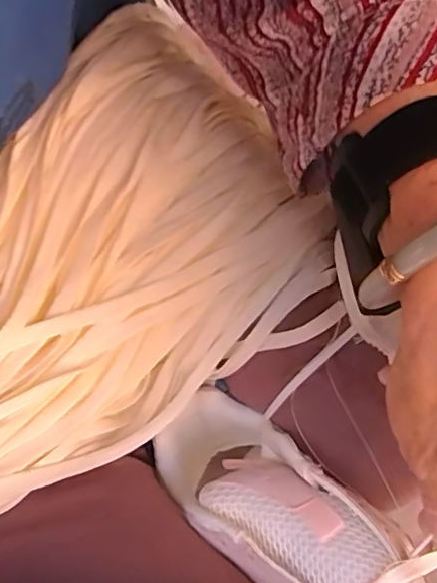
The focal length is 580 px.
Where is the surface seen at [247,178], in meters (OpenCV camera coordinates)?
(0.017, -0.060, 0.324)

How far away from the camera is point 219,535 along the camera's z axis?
275mm

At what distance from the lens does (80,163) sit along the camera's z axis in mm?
305

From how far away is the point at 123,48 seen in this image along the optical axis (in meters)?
0.335

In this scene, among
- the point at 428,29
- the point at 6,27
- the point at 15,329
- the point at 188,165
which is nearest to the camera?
the point at 428,29

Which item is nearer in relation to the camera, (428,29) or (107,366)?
(428,29)

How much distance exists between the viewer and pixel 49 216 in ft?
0.983

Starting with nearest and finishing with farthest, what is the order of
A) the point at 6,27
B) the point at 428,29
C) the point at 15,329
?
the point at 428,29 → the point at 6,27 → the point at 15,329

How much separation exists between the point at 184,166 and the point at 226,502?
0.172 m

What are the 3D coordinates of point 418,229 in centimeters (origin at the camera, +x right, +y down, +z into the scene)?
(6.9, -2.1, 19.7)

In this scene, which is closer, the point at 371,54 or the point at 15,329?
the point at 371,54

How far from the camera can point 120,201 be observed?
0.303 meters

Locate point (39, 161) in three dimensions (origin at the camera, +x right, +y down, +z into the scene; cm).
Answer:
(-8.5, -6.1, 30.2)

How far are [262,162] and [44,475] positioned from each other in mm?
201

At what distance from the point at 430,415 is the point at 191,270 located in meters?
0.151

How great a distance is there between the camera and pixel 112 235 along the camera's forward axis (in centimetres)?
30.1

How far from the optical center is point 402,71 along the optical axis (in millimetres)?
203

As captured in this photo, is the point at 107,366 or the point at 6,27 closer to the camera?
the point at 6,27

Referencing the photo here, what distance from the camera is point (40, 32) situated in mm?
273

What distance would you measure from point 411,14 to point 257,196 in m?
0.132

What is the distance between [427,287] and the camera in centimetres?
19.4

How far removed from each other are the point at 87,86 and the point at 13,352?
0.136m

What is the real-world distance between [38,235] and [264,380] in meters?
0.136
